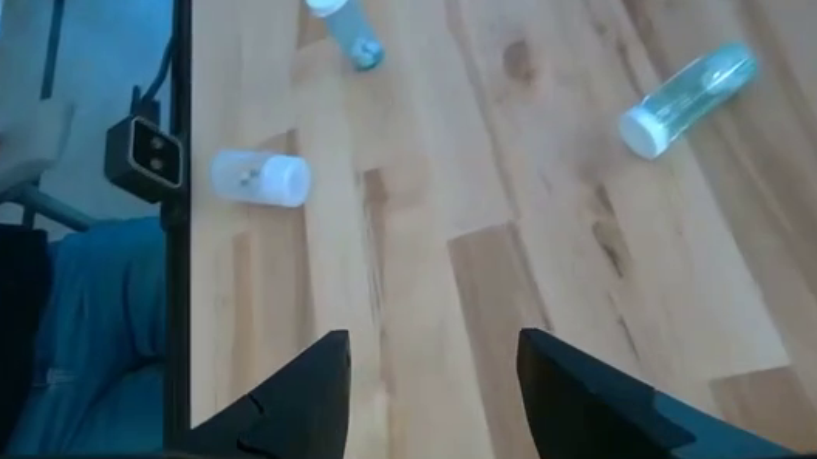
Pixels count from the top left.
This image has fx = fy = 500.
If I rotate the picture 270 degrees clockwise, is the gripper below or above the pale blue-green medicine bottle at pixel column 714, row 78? below
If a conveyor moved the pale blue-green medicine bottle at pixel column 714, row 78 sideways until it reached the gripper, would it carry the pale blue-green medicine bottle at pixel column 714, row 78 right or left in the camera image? left
